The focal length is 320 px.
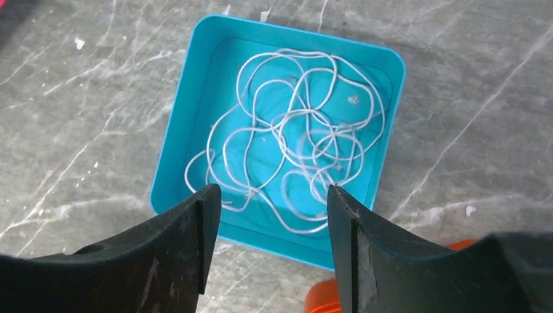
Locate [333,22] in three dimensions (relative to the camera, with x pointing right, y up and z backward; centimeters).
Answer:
(5.7, 13.4, -31.1)

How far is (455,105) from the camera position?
0.292 m

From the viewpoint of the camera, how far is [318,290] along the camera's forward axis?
29.0 cm

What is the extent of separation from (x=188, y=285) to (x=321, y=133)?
227 millimetres

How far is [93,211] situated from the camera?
0.342 metres

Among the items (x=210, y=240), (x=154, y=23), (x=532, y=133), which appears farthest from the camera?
(x=154, y=23)

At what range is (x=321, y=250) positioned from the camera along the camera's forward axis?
11.96 inches

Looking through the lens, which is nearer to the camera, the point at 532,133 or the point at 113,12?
the point at 532,133

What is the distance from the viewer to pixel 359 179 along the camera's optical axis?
0.986 ft

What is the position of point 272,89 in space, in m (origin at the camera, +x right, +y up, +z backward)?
(-0.004, 0.067, -0.315)

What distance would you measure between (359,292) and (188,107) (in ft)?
0.832

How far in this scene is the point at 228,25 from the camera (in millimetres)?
285

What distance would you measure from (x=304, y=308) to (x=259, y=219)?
0.091 metres

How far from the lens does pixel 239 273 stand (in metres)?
0.317

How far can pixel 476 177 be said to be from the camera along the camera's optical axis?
288 millimetres

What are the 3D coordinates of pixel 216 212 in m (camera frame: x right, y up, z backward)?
(-0.026, -0.025, -0.140)

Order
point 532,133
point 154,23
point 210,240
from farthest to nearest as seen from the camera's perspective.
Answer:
point 154,23
point 532,133
point 210,240

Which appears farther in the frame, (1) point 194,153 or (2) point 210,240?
(1) point 194,153

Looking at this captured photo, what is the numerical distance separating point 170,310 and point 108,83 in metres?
0.324

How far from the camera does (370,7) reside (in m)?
0.306

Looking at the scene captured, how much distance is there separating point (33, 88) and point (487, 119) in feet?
1.564

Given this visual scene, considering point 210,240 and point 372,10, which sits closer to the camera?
point 210,240

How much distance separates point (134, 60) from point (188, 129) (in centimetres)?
10.5
